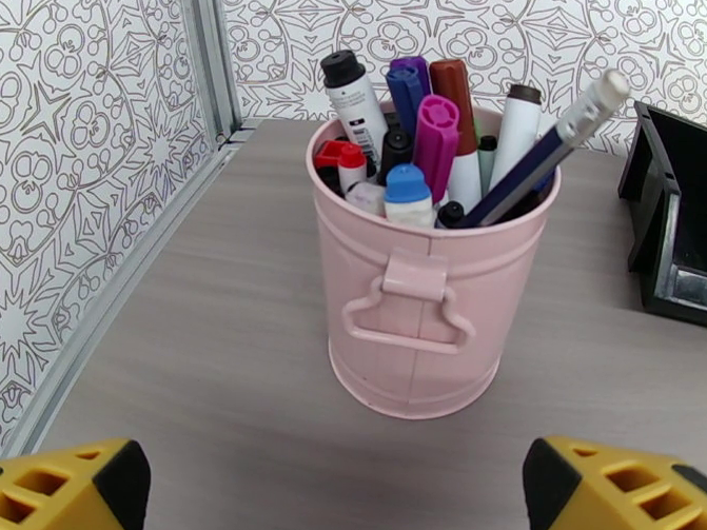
up/down move to align with the black bin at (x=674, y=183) (tool frame) (m; positive means up): 0.038
the black bin offset from gripper (L/R) (m; positive means right): 0.210
distance from camera to the black bin (m): 0.193
